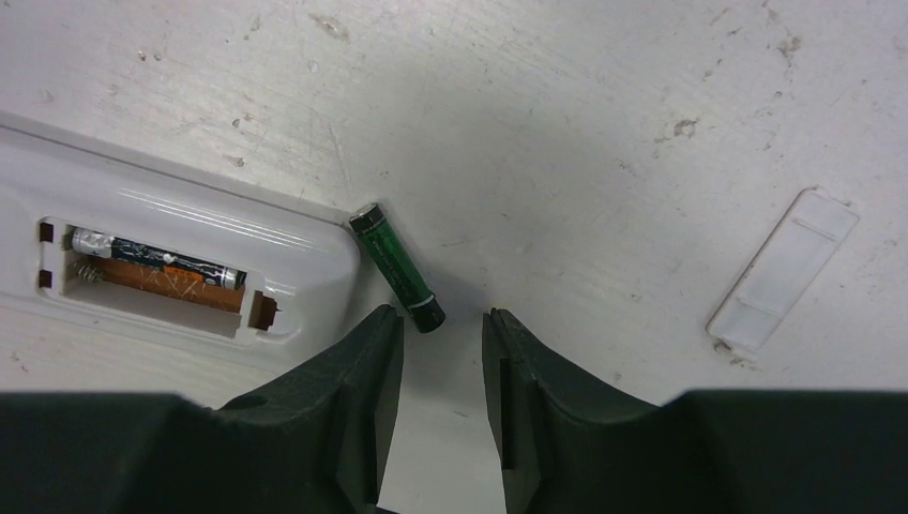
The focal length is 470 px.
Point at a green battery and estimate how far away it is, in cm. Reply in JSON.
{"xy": [369, 224], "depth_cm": 13.2}
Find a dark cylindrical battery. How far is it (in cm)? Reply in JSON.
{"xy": [92, 243], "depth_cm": 11.9}
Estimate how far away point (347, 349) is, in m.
0.10
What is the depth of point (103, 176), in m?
0.12
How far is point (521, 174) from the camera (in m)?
0.14
